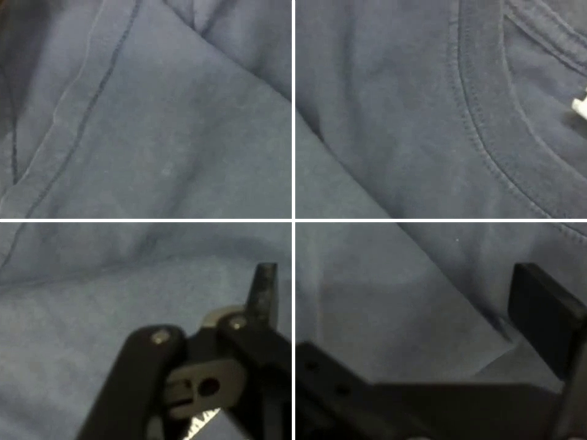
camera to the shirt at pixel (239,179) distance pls About 0.216m
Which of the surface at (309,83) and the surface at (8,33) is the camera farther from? The surface at (8,33)
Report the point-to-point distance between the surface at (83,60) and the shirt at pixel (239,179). About 0.107m
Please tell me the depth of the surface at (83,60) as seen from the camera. About 0.237m
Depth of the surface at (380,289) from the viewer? About 0.211m
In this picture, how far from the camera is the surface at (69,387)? About 0.246m
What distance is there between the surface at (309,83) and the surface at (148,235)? About 0.114m
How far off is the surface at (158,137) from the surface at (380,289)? About 0.132m
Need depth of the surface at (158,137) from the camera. About 0.225m
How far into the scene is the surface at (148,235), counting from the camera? About 0.236m
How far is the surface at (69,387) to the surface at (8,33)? About 0.193m
